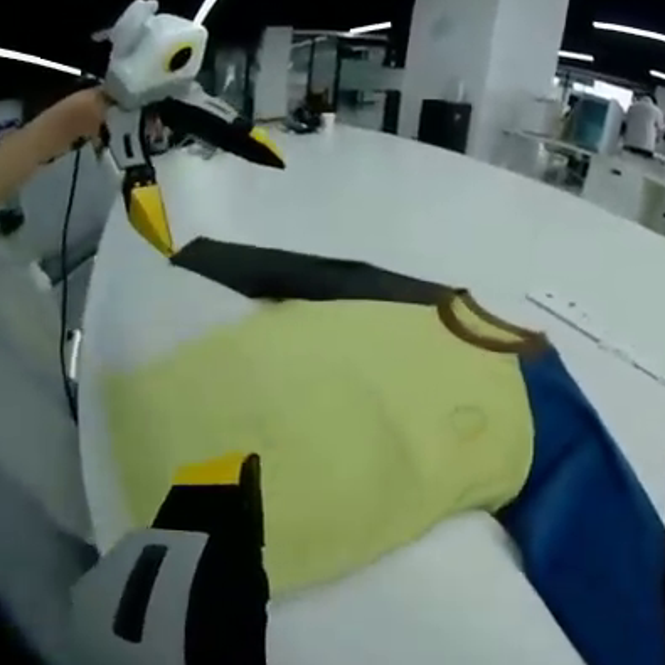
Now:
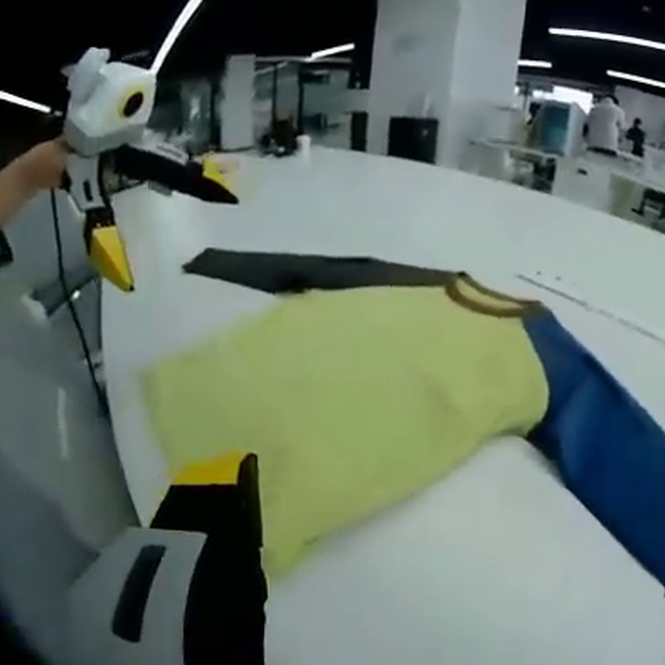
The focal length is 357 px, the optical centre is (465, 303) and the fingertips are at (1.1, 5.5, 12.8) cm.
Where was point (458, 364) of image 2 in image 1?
[434, 410]
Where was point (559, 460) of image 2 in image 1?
[529, 548]
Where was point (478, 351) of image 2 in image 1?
[463, 392]
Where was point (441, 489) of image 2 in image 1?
[395, 563]
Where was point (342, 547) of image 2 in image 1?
[292, 609]
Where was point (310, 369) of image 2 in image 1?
[270, 398]
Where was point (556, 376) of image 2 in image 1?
[546, 435]
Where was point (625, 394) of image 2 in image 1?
[624, 467]
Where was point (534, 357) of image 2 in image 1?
[525, 408]
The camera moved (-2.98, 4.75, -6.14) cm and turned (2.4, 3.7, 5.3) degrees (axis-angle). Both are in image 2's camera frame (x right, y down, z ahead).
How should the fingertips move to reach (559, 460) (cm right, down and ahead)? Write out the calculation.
Same point in image 1: (529, 548)
Lens distortion: too large to triangulate
Estimated depth ≈ 26.4 cm
Right of the camera ≈ 7.7 cm
Down from the camera ≈ 12.8 cm
Offset = (right, down, depth) - fingertips = (7.7, 12.8, 26.4) - (1.1, 5.5, 12.8) = (6.6, 7.3, 13.6) cm
Would closing now pinch that exact spot? no
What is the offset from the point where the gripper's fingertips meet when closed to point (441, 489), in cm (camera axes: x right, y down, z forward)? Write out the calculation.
Same point in image 1: (395, 563)
Lens distortion: too large to triangulate
Estimated depth ≈ 23.7 cm
Right of the camera ≈ -1.7 cm
Down from the camera ≈ 13.7 cm
Offset = (right, down, depth) - fingertips = (-1.7, 13.7, 23.7) - (1.1, 5.5, 12.8) = (-2.8, 8.2, 10.9) cm
Would closing now pinch that exact spot? no
